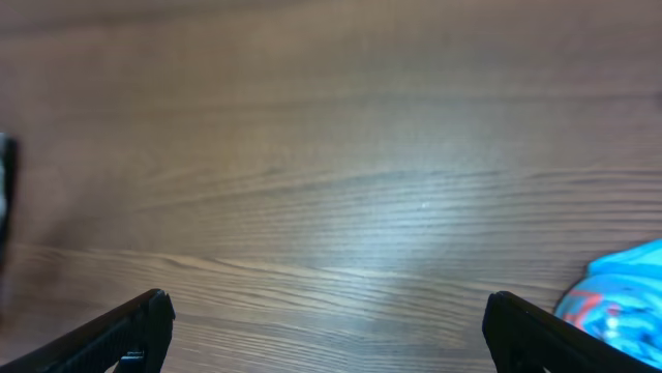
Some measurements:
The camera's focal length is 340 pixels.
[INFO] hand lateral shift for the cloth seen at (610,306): right 24.5 cm
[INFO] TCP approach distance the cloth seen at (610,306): 14.9 cm
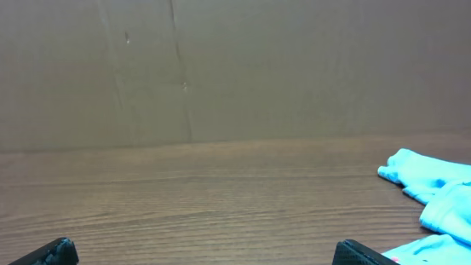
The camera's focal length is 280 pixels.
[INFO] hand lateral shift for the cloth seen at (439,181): right 32.9 cm
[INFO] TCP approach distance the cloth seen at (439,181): 26.4 cm
